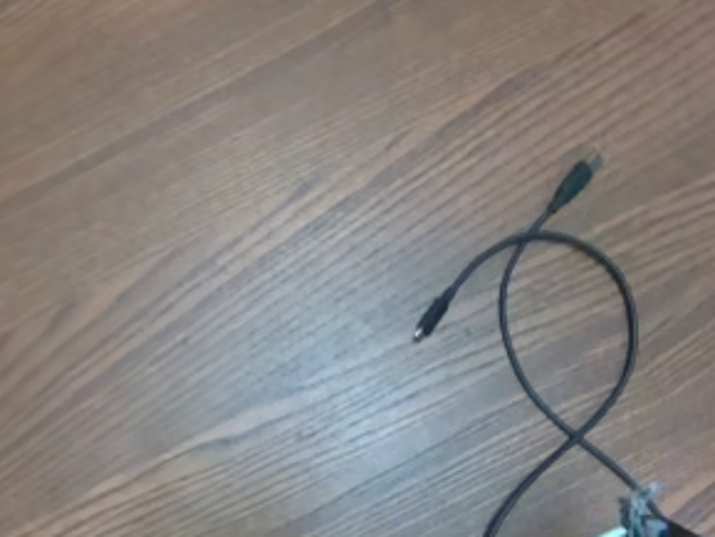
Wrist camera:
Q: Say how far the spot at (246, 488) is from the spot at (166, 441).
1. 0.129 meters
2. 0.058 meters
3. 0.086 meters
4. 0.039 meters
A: 2
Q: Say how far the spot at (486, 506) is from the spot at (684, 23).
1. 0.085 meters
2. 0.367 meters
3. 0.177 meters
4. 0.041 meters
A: 2
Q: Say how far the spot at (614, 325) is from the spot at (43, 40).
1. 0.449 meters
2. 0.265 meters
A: 1
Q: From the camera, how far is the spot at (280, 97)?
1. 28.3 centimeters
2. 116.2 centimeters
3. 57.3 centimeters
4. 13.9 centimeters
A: 3
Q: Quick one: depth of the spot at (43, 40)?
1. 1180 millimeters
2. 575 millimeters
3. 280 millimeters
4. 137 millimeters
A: 2
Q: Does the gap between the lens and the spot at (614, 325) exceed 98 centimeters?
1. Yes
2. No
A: 2
